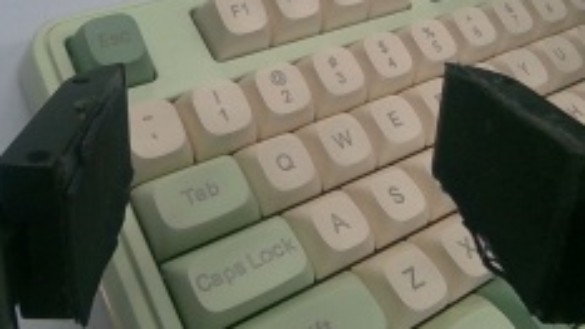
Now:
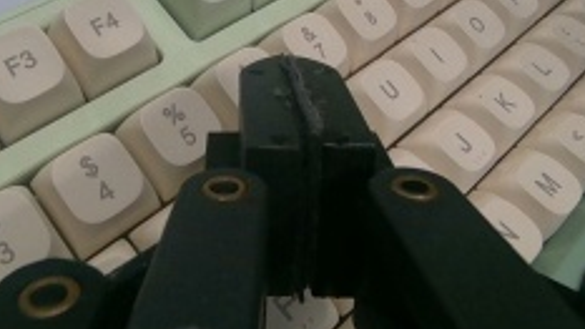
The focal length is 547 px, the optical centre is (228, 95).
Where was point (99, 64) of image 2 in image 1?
out of view
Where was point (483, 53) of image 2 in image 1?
out of view
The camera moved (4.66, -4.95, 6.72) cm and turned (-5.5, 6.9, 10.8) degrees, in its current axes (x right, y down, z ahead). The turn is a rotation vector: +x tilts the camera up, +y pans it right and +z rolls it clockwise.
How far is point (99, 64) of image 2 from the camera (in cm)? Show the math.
Same point in image 1: out of view, so can't triangulate
Depth ~ 10.9 cm
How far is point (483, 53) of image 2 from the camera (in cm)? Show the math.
Same point in image 1: out of view, so can't triangulate
Depth ~ 14.0 cm
